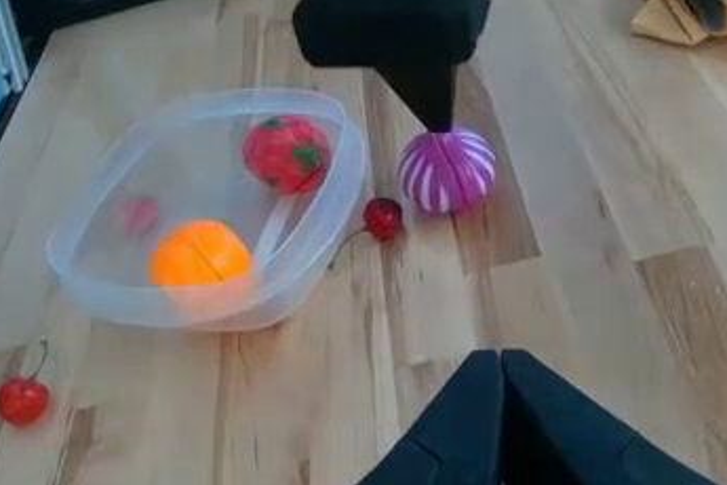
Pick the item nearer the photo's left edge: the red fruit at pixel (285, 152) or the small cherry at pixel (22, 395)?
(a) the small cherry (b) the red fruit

(a)

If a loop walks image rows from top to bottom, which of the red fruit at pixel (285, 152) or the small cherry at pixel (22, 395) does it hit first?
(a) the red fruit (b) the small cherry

(a)

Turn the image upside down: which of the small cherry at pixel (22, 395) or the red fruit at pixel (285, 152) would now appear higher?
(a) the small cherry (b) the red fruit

(a)

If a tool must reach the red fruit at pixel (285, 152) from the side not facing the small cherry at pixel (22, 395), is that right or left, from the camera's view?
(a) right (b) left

(a)

